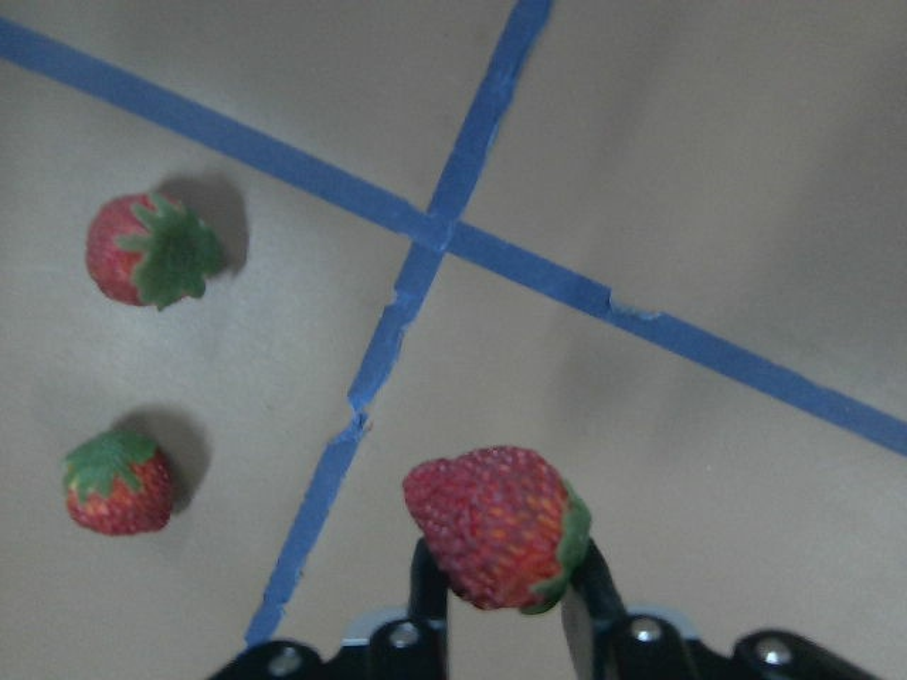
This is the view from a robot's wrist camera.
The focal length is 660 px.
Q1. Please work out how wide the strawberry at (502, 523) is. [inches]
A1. 1.2 in

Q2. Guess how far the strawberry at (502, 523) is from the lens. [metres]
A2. 0.121 m

